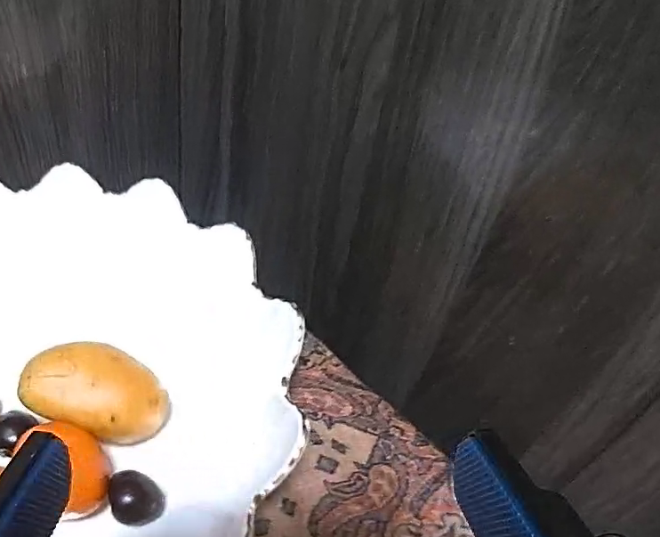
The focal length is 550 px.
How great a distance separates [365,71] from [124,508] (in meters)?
0.26

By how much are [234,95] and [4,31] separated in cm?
20.0

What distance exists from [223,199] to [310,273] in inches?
5.81

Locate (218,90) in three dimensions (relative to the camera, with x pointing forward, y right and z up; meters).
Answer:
(0.441, -0.091, 0.151)

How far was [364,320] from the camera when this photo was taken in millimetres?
384

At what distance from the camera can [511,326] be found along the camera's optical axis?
275mm

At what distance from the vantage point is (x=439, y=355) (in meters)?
0.33

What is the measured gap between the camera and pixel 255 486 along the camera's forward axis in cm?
21.7

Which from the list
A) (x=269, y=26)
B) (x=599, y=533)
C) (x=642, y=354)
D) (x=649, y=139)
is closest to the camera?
(x=649, y=139)

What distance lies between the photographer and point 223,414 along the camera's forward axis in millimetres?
263

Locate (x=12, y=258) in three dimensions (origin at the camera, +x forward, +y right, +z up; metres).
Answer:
(0.296, -0.193, 0.007)

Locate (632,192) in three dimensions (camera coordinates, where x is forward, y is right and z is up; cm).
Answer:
(19.5, 12.2, 3.0)

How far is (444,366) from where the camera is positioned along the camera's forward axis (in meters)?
0.33

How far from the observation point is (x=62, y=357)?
255 millimetres

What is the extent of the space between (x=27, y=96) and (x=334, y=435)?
30.9cm

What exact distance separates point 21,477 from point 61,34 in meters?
0.34

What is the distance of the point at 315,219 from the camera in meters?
0.40

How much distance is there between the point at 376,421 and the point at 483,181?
144 millimetres

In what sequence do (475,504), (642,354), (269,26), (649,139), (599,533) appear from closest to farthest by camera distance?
1. (475,504)
2. (649,139)
3. (642,354)
4. (599,533)
5. (269,26)

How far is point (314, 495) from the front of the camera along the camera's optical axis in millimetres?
261

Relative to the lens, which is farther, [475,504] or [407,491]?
[407,491]

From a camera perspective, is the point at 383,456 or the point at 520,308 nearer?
the point at 520,308
